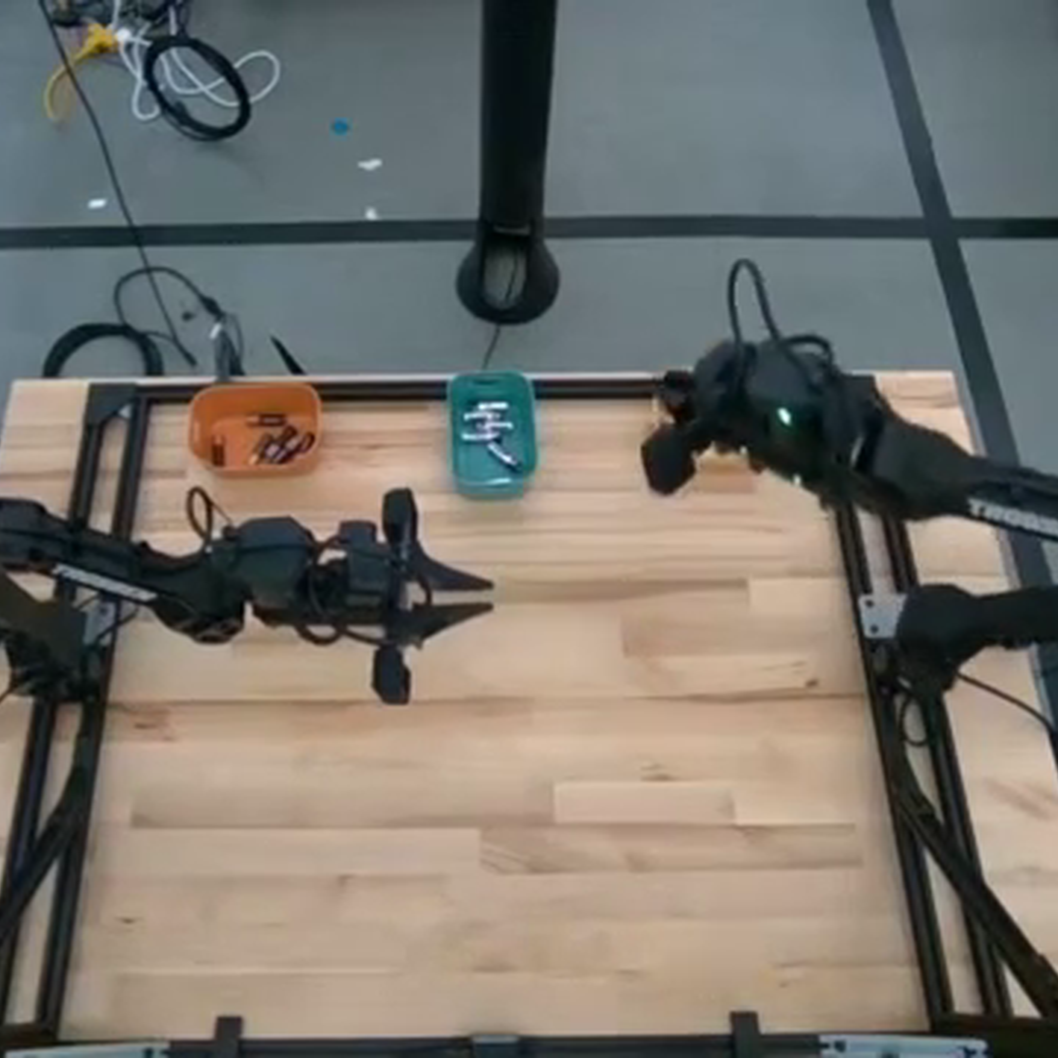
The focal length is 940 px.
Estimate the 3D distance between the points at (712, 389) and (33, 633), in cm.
65.4
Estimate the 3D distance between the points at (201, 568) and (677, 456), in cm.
43.3
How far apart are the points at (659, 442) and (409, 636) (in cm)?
28.3
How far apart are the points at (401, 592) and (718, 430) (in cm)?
32.4
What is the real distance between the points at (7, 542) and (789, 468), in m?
0.630
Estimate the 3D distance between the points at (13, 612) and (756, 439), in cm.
67.7
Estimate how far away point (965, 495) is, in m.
0.726
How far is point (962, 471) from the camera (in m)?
0.735
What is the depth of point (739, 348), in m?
0.809
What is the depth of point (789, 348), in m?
0.878
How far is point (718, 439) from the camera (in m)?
0.861
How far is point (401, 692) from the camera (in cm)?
78.2
